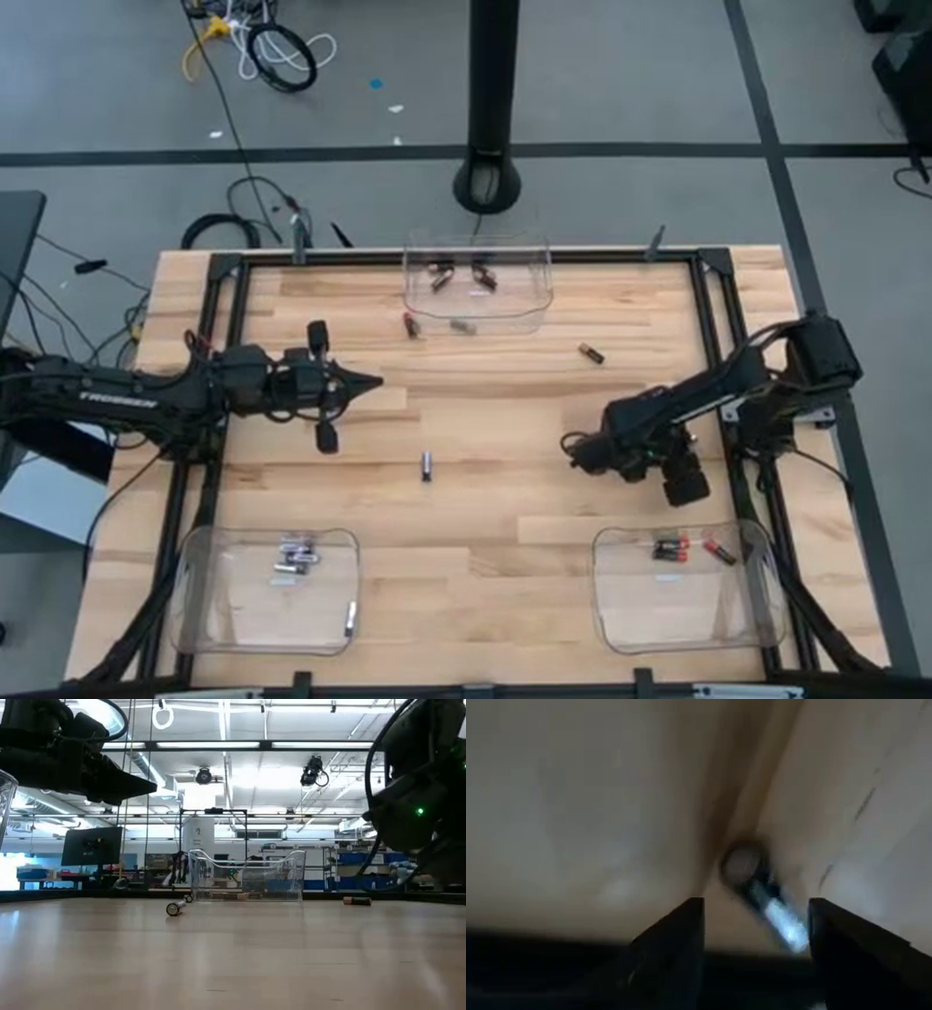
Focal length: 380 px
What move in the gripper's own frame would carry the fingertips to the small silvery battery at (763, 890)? To touch the small silvery battery at (763, 890), the robot must shift its gripper 0.3 centimeters to the right, 0.4 centimeters up and 0.7 centimeters forward.
